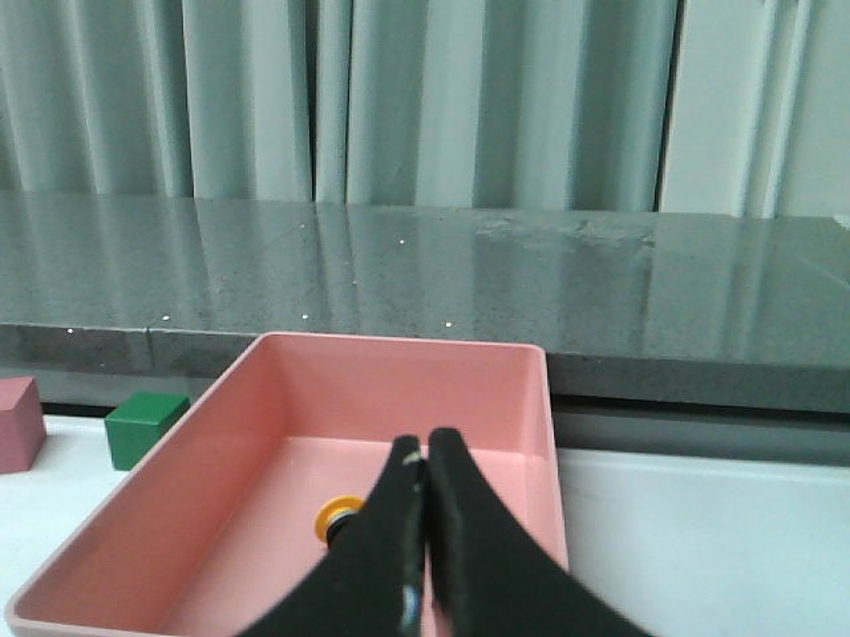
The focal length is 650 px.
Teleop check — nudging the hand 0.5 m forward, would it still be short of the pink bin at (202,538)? No
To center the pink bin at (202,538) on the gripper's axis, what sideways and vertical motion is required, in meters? 0.151 to the left, then 0.232 down
